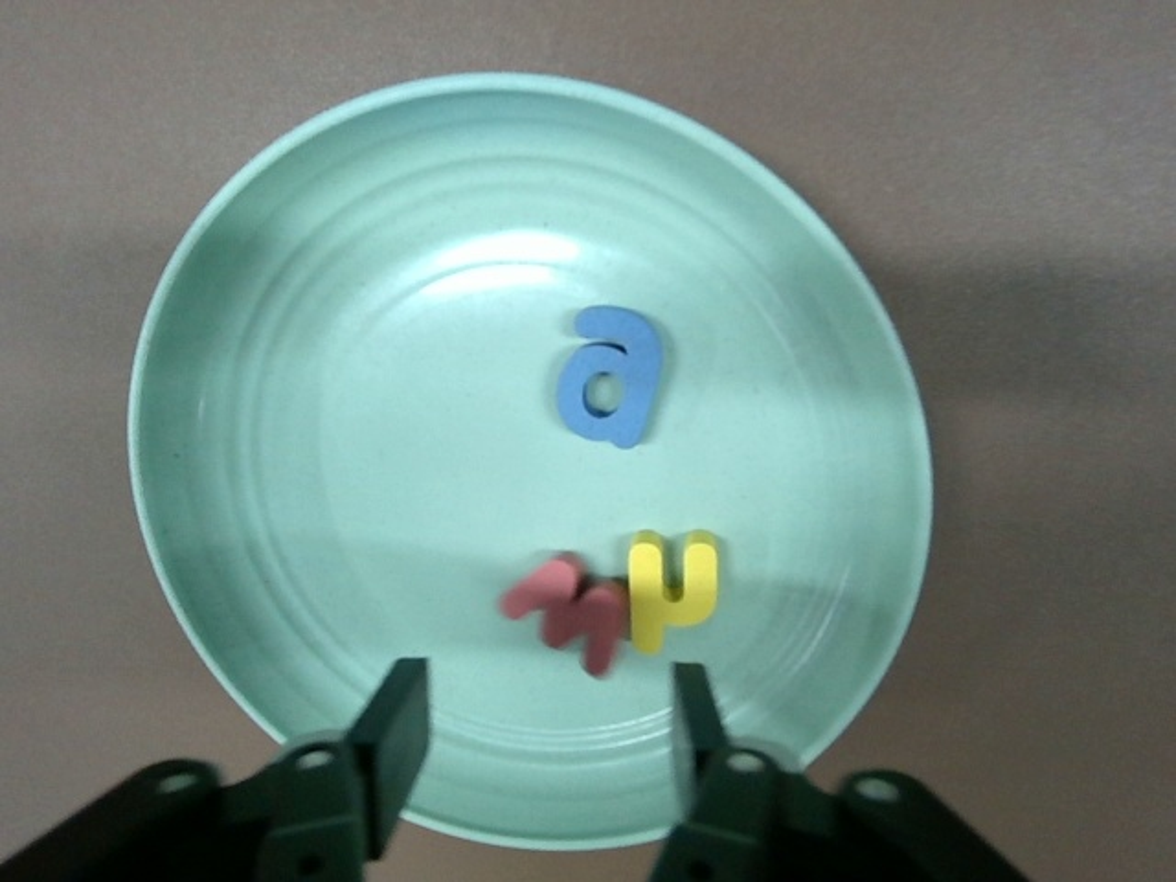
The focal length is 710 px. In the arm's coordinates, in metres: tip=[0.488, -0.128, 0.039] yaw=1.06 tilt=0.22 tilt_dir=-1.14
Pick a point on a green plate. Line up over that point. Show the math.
Green plate: pixel (357, 460)
Going straight down, the gripper lands at: (573, 635)
Error right in the image ≈ -0.061 m
Error up in the image ≈ 0.048 m
Image right, in the arm's axes = (cos(yaw), sin(yaw)) = (cos(1.06), sin(1.06)) = (0.489, 0.872)
Image up, in the arm's axes = (-sin(yaw), cos(yaw)) = (-0.872, 0.489)
Move = error right * image right + error up * image up = -0.061 * (0.489, 0.872) + 0.048 * (-0.872, 0.489) = (-0.072, -0.030) m
Target = tip + move = (0.488, -0.128) + (-0.072, -0.030) = (0.416, -0.158) m
Distance to move = sqrt((-0.072)^2 + (-0.030)^2) = 0.078 m
Lined up to begin with (within 0.02 m)? 0.078 >= 0.02, so no
